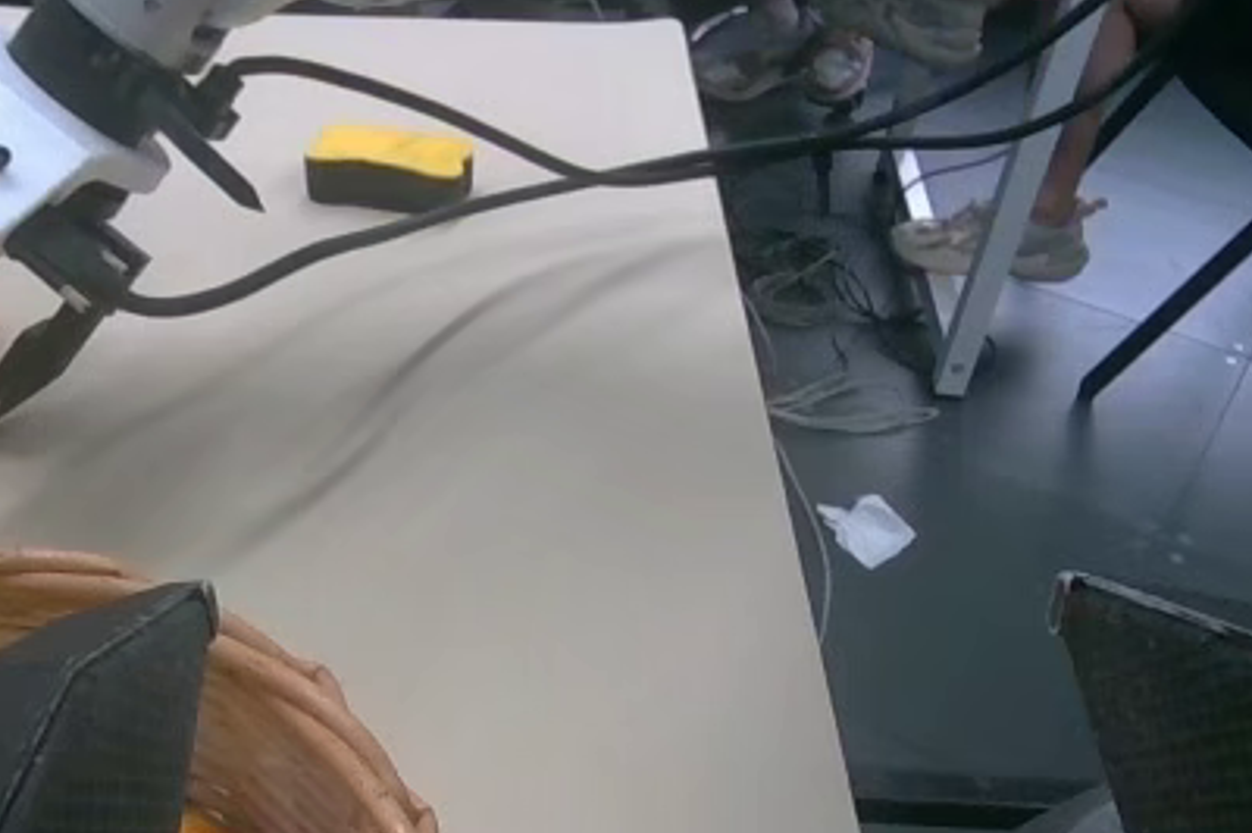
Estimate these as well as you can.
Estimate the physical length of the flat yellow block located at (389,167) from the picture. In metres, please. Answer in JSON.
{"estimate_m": 0.068}
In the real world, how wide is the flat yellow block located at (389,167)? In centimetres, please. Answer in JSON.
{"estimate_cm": 3.4}
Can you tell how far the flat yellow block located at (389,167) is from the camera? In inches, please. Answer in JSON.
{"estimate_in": 19.5}
